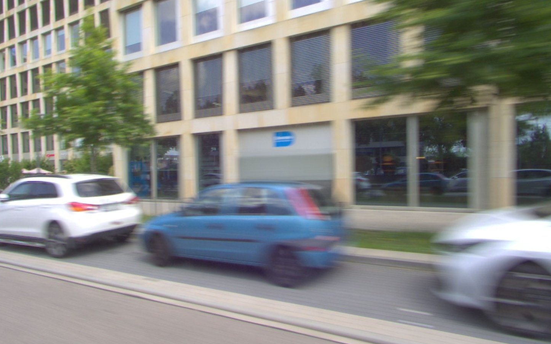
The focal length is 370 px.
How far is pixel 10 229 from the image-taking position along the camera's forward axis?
7816mm

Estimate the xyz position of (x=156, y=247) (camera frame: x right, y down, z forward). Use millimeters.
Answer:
(-2061, 1249, 6277)

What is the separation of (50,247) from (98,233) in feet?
3.52

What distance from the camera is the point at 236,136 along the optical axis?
17.9m

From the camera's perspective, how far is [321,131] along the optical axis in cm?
1618

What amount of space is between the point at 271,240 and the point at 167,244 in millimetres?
2082

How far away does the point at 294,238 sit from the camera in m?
4.99

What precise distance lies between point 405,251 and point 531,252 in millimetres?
3381

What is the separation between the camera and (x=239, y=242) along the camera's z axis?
5.39 meters

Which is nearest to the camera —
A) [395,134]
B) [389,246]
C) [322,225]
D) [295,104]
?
[322,225]

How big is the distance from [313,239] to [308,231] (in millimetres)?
117

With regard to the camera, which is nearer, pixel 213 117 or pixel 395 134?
pixel 213 117

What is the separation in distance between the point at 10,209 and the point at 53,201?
153 centimetres

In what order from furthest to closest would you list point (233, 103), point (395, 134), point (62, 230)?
point (395, 134) > point (233, 103) > point (62, 230)

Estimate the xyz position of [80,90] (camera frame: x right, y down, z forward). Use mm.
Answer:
(-6503, -2606, 12061)

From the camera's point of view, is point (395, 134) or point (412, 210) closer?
point (412, 210)

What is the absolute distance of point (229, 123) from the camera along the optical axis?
18012 millimetres

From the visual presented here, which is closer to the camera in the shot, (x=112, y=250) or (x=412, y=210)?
(x=112, y=250)

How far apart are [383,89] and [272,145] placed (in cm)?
939

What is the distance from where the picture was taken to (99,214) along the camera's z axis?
23.9ft

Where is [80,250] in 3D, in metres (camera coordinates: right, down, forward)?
(-4.21, 1.62, 7.74)

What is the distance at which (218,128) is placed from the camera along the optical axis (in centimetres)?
1831

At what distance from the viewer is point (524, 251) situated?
3.59m
